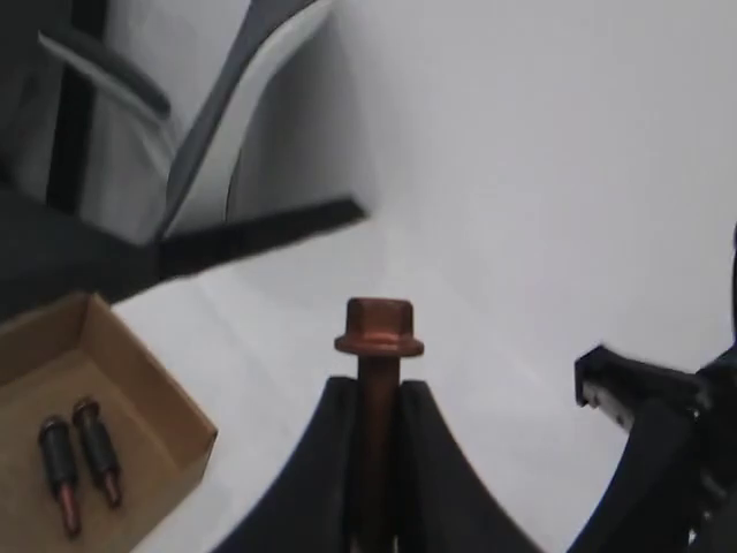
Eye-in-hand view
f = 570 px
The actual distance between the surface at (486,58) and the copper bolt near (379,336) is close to 501 mm.
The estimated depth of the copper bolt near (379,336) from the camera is 109 mm.
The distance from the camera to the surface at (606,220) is 513 mm.
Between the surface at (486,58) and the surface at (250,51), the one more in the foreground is the surface at (250,51).
